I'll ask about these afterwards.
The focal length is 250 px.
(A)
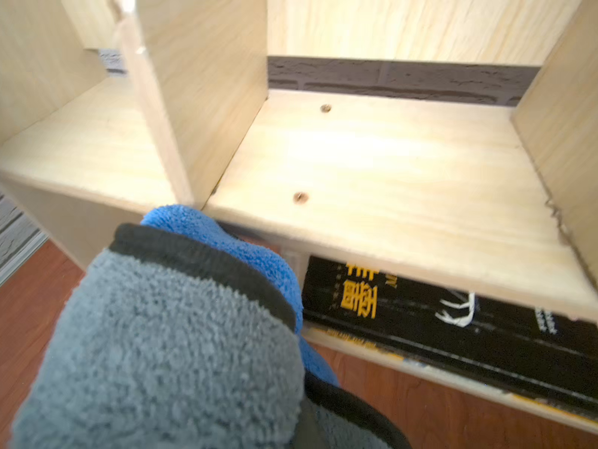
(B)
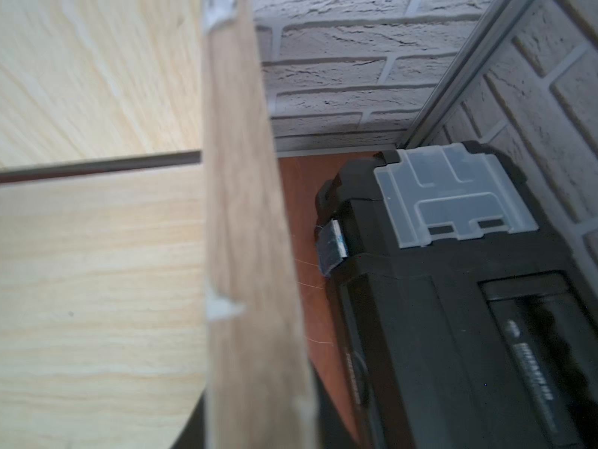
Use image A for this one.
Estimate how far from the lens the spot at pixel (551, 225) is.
approx. 137 mm
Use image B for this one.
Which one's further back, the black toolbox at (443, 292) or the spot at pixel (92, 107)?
the black toolbox at (443, 292)
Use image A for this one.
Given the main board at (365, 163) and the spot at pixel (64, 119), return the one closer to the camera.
the main board at (365, 163)
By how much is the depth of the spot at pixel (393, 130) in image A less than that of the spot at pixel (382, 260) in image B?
47 mm
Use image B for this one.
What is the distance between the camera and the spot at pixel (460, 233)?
approx. 247 mm
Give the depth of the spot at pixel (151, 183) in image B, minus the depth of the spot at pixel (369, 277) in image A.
-112 mm
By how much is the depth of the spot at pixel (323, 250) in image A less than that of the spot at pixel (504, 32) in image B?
217 mm
